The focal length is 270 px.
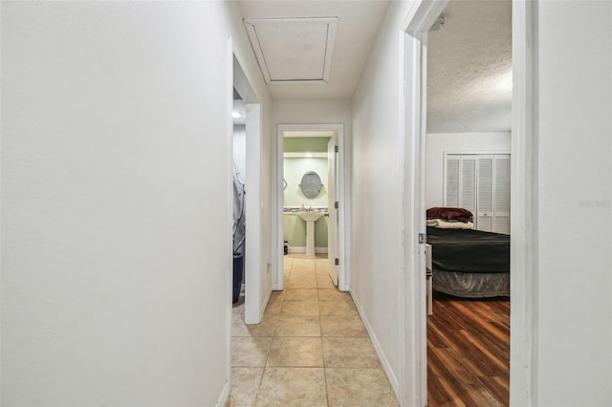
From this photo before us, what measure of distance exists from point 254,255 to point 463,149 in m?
4.98

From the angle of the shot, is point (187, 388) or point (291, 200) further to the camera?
point (291, 200)

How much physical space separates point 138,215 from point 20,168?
317 millimetres

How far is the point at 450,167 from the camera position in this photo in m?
5.52

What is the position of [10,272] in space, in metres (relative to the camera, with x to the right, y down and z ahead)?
(-0.47, 0.11, 0.43)

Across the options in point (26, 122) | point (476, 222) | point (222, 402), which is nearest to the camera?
point (26, 122)

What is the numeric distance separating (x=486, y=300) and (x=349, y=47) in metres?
3.11

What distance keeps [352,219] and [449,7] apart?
2.17 meters

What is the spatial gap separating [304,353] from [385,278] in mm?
857

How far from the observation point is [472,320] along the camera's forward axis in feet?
8.50

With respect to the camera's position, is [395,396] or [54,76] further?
[395,396]

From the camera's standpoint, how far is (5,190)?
1.39ft

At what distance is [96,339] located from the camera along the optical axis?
1.99 ft

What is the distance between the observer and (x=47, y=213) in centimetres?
49

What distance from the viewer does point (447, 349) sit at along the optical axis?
6.81 feet

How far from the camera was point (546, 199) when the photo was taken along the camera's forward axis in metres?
0.61

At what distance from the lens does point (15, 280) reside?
44 cm

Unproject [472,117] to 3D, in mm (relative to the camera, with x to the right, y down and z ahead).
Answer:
(2807, -1456, 4547)

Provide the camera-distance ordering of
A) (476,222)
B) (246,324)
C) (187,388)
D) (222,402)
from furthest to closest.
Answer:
(476,222) > (246,324) > (222,402) > (187,388)

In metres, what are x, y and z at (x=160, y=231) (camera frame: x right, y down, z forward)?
(-0.47, 0.09, 0.87)

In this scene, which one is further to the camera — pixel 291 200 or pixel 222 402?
pixel 291 200

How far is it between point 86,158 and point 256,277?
2.15 m

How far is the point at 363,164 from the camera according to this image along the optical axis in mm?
2619
